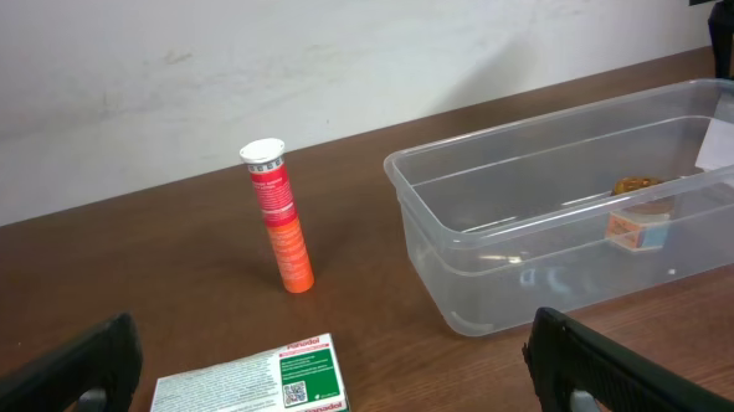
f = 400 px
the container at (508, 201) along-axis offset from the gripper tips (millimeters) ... 271
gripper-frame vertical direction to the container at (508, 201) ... down
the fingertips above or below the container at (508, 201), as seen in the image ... below
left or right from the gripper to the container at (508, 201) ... right
